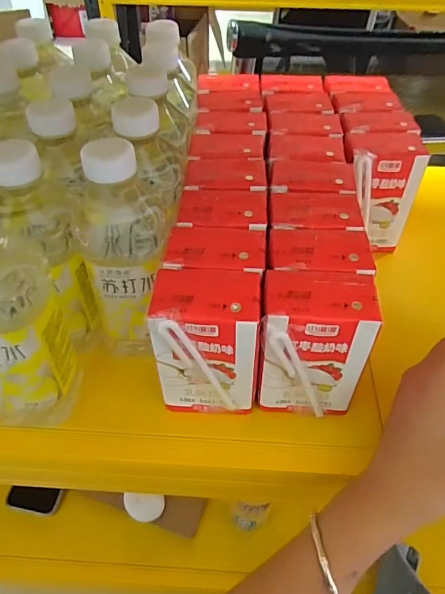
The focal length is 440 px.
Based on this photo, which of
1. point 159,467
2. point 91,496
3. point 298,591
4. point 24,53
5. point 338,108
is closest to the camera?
point 298,591

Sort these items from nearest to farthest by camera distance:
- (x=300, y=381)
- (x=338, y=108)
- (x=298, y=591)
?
1. (x=298, y=591)
2. (x=300, y=381)
3. (x=338, y=108)

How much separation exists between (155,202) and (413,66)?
7.532 feet

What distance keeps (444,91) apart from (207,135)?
6.898 feet

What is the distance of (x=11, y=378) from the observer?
10.81 inches

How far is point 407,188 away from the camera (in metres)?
0.391

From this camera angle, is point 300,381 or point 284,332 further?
point 300,381

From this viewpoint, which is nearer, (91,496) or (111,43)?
(111,43)

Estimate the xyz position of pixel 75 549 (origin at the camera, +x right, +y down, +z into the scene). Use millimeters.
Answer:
(-199, 342, 602)

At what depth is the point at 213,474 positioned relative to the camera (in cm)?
91.2

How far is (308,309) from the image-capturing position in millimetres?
253

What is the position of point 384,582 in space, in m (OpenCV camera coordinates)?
(0.196, 0.345, 0.535)

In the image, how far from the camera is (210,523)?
2.013 feet

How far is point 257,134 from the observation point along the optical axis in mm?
393

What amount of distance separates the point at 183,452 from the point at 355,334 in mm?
748

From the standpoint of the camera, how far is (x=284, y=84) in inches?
18.13

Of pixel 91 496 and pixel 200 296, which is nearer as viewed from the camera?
pixel 200 296

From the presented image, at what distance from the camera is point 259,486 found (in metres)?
0.873

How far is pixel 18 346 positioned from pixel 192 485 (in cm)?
75.0

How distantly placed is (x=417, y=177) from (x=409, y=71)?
214.9 centimetres

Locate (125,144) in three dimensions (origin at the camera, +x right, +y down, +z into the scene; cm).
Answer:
(-5.8, -9.1, 26.5)

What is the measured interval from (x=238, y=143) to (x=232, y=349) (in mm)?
201

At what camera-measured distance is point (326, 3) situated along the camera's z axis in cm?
125.0
